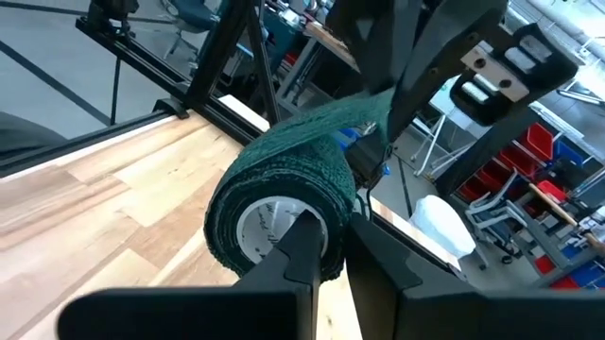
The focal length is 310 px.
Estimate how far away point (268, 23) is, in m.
2.181
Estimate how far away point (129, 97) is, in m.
1.979
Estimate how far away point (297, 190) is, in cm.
9.7
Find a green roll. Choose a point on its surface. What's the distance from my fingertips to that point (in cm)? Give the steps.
Where the fingertips would meet: at (334, 224), depth ≈ 10.9 cm
Green roll: at (288, 176), depth ≈ 9.8 cm
Ahead = object depth − fingertip depth = 9.8 − 10.9 = -1.1 cm
Right of the fingertips ≈ -1.6 cm
Down from the fingertips ≈ -1.7 cm
Total distance = √(ahead² + right² + down²) = √((-1.1)² + (-1.6)² + (-1.7)²) = 2.6 cm
